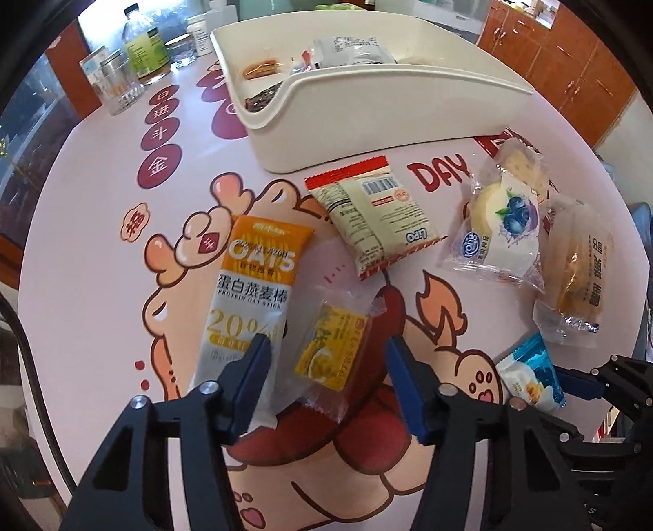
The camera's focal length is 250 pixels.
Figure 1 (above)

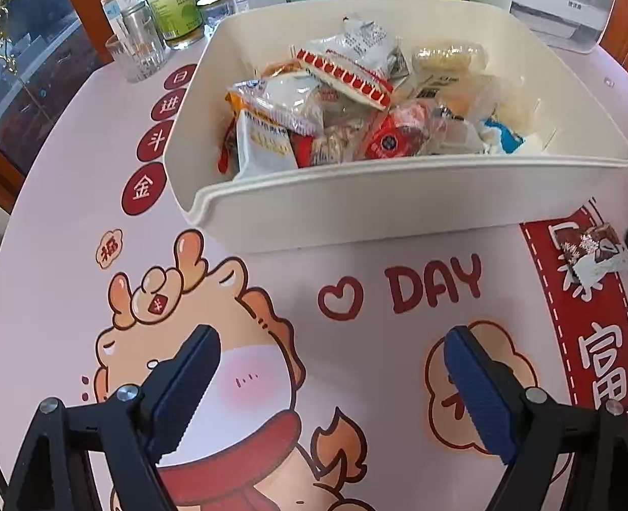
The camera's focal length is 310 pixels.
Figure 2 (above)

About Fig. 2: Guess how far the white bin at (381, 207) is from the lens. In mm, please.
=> 170 mm
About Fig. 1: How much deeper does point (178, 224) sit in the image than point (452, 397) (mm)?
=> 101 mm
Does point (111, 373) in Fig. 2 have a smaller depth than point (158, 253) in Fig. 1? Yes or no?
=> no
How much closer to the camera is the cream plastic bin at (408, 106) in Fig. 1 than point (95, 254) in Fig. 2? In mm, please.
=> 97 mm
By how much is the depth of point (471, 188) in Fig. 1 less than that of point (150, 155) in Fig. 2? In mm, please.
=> 103 mm
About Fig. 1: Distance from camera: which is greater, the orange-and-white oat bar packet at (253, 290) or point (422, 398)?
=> the orange-and-white oat bar packet at (253, 290)
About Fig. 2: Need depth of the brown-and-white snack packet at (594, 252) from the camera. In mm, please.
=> 170 mm
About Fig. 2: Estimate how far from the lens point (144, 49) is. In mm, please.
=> 360 mm
